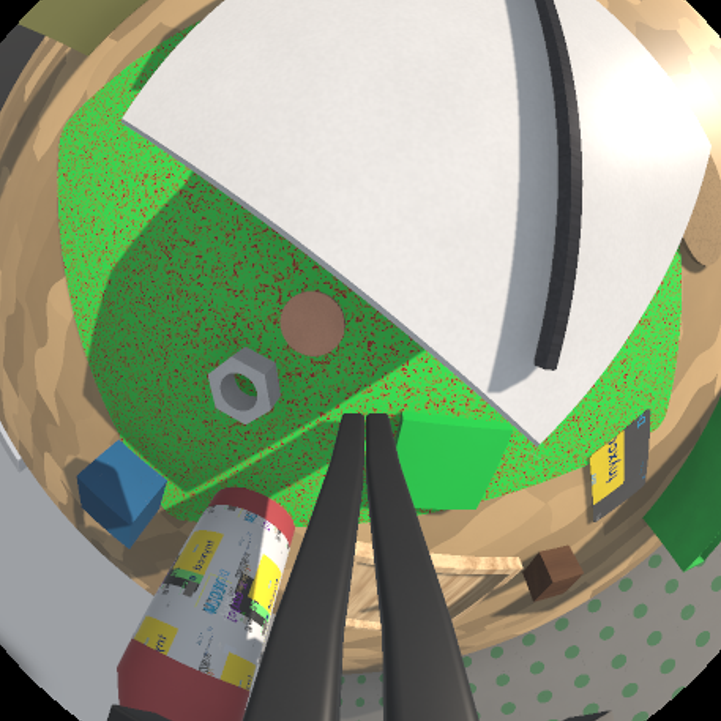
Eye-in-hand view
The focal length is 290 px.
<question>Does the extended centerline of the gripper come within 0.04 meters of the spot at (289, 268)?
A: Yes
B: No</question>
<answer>B</answer>
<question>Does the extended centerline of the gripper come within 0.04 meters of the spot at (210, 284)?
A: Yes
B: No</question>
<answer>B</answer>
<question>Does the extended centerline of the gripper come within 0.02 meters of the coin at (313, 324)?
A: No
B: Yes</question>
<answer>A</answer>
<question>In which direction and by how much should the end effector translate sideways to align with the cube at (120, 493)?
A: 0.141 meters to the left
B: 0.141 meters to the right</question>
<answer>A</answer>
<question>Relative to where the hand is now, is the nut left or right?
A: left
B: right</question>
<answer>A</answer>
